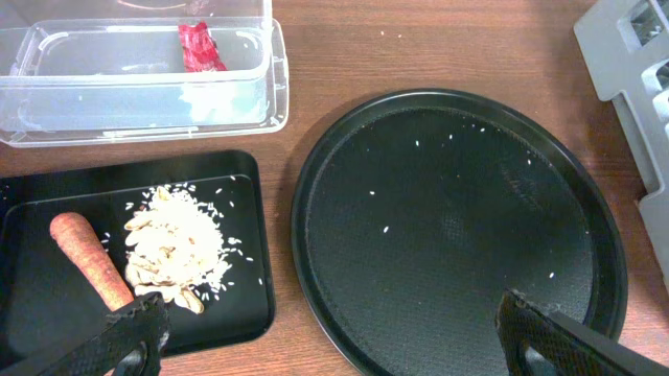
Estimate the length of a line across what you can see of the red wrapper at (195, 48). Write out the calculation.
True span ≈ 4.1 cm
Edges: (183, 51), (216, 45)
Apparent span = √((216 - 183)² + (51 - 45)²) = 34 px
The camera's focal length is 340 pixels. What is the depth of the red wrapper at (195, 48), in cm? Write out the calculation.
Depth = focal length · true span / apparent span = 340 · 4.1 / 34 = 41.0 cm
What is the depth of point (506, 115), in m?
0.435
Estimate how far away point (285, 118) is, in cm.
41.3
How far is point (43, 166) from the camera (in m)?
0.366
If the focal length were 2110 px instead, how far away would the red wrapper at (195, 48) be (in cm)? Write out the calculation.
Depth = focal length · true span / apparent span = 2110 · 4.1 / 34 = 254.4 cm
